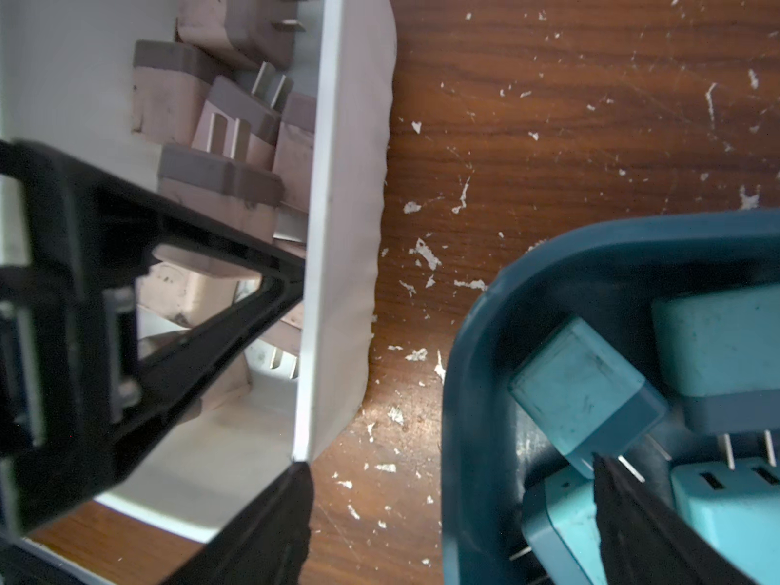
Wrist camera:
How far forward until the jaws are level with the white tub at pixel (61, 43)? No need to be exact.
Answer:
11 centimetres.
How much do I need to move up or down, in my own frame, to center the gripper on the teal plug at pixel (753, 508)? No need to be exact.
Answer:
Down: 2 centimetres.
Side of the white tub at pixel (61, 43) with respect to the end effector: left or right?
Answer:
Left.
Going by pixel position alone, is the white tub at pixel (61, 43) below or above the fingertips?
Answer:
Above.
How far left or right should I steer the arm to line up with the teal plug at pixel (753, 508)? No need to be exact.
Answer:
Right: 10 centimetres.
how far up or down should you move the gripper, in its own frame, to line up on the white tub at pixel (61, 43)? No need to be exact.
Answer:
Up: 11 centimetres.
